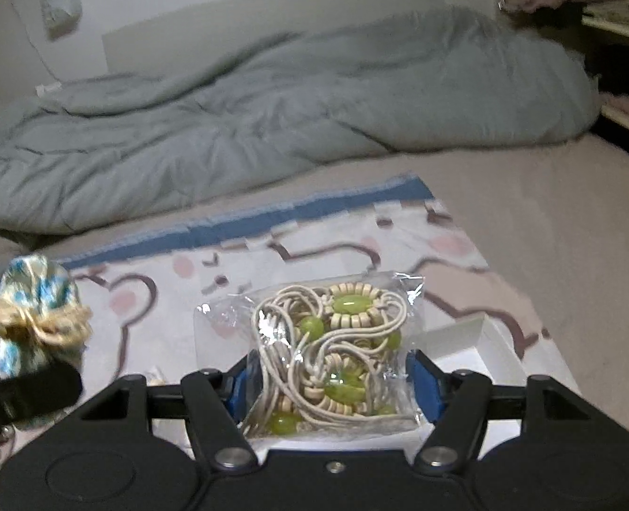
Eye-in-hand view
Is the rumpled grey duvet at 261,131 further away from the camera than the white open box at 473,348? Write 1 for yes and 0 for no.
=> 1
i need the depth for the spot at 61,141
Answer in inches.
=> 26.4
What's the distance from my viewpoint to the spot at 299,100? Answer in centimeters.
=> 68.3
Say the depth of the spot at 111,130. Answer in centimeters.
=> 72.4
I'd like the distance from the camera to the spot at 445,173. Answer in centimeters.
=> 63.2
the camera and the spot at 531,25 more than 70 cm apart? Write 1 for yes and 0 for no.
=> 1
